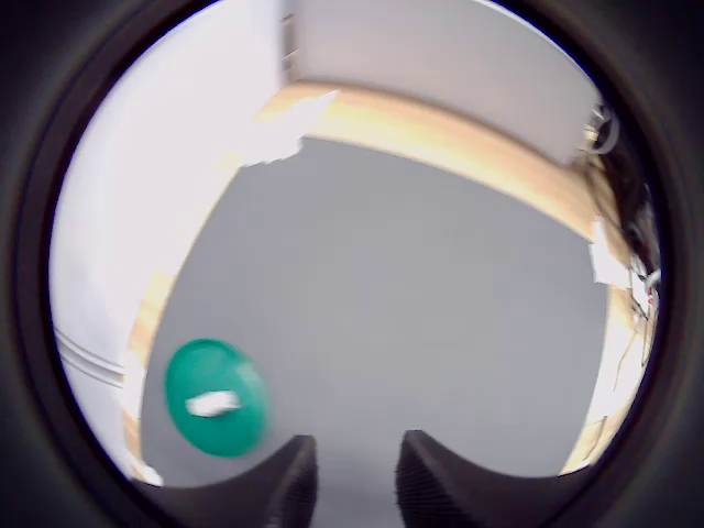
please estimate depth for the spot at (320, 338)
I need it in inches. Leave out the unit. -> 7.3
How far back from the lens is the spot at (270, 424) in inches? Leave out the unit. -> 6.4
how far away is the spot at (243, 262) from the camera in this shot
I need it in inches. Leave out the unit. -> 8.1
Please determine how far apart the spot at (299, 209) and the spot at (243, 262) are. I need it in inches. Leave out the unit. -> 2.2
The spot at (340, 244) — depth in inches? Leave out the unit. -> 8.2
quick check: the spot at (182, 99) or the spot at (205, 98) closer to cam? -> spot at (182, 99)
Estimate the distance from the camera to the spot at (299, 209). I need it in inches. Leave out the unit. -> 8.7
